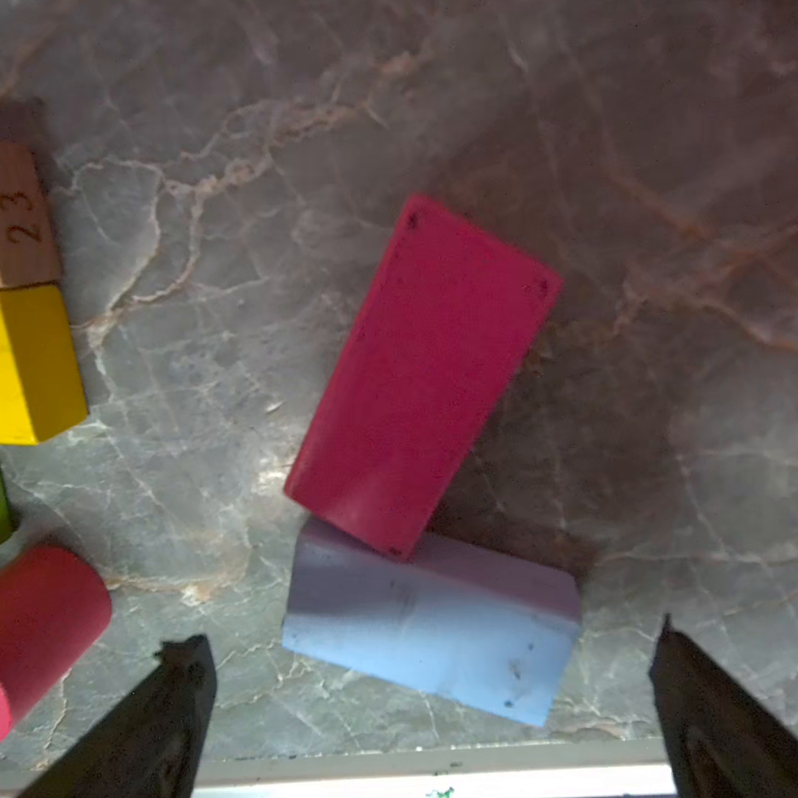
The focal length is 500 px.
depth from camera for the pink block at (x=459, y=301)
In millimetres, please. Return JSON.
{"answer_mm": 82}
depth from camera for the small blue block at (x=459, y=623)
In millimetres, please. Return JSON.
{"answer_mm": 103}
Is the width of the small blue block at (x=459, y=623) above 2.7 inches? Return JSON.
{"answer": false}
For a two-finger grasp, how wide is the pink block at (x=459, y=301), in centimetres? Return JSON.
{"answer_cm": 2.8}
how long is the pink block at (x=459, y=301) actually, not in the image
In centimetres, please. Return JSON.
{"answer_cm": 5.9}
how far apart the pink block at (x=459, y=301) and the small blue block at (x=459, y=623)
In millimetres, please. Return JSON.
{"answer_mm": 63}
